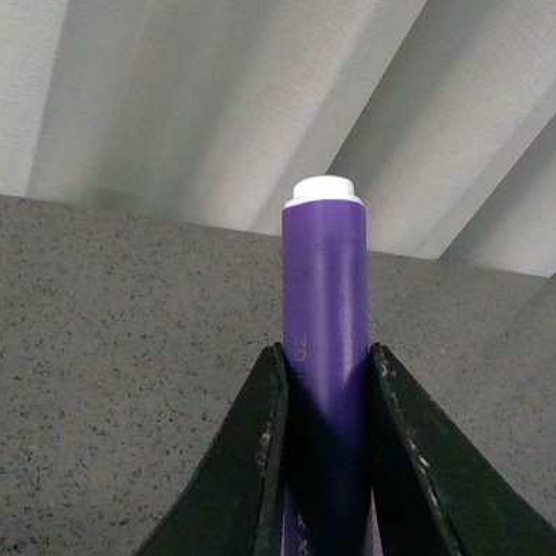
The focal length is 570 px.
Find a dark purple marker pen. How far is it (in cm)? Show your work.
Position in the image: (323, 221)
Edges: (290, 380), (365, 379)
Apparent size = sqrt((365 - 290)**2 + (380 - 379)**2) = 75 px
True size ~ 1.2 cm
Depth = focal length * true size / apparent size = 570 * 1.2 / 75 = 9.1 cm
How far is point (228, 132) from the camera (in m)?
0.378
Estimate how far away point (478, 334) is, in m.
0.456
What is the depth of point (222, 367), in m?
0.305
